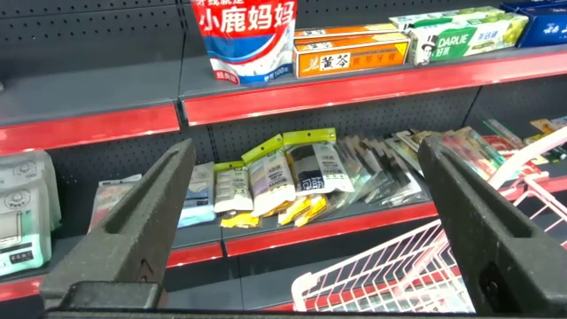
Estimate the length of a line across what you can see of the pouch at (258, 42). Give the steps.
Real size ≈ 12.8 cm
Opposite edges: (205, 42), (293, 42)
Apparent size = 293 - 205 = 88 px
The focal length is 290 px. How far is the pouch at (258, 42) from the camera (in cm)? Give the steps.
Depth = focal length × real size / apparent size = 290 × 12.8 / 88 = 42.2 cm
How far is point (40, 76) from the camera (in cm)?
50.8
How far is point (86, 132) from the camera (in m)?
0.425
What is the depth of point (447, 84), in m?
0.505
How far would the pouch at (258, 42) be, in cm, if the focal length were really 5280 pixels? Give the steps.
Depth = focal length × real size / apparent size = 5280 × 12.8 / 88 = 768.0 cm
